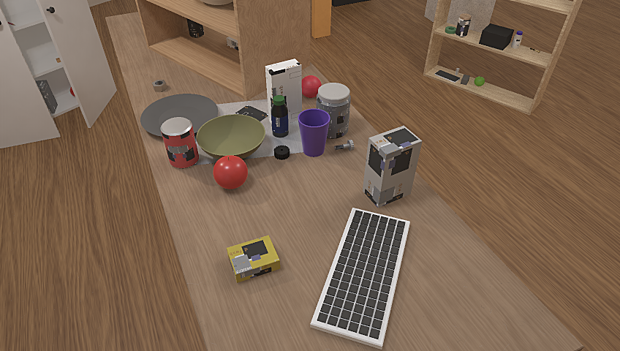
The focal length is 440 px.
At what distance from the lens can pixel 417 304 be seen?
32.67 inches

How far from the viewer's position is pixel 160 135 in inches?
46.41

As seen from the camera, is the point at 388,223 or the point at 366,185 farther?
the point at 366,185

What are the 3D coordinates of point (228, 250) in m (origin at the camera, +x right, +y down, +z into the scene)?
(-0.163, 0.150, 0.886)

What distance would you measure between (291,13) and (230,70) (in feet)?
0.922

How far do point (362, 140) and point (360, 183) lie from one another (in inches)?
6.72

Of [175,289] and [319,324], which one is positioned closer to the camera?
[319,324]

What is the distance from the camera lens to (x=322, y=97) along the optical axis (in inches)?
44.35

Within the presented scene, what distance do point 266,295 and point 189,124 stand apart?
18.12 inches

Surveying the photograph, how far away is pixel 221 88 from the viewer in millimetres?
1393

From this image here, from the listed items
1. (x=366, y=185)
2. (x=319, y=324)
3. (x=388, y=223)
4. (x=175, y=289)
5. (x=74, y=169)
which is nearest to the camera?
(x=319, y=324)

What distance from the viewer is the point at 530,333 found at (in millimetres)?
789

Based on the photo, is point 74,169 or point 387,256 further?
point 74,169

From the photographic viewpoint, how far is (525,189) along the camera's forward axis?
2.065 metres

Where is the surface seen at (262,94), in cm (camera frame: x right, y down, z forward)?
(-14.5, -24.9, 136.5)

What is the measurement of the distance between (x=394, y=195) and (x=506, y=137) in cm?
161.1

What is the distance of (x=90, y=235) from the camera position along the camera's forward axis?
1.846 metres

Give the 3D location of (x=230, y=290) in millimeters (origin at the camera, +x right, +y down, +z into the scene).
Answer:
(-152, 221, 850)

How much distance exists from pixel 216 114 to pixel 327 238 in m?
0.531

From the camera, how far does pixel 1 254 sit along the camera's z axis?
1.774 meters

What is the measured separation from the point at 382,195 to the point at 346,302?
274 millimetres

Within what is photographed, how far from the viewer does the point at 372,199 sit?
1022 mm

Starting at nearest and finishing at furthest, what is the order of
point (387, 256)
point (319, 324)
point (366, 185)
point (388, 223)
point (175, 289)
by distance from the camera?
point (319, 324), point (387, 256), point (388, 223), point (366, 185), point (175, 289)
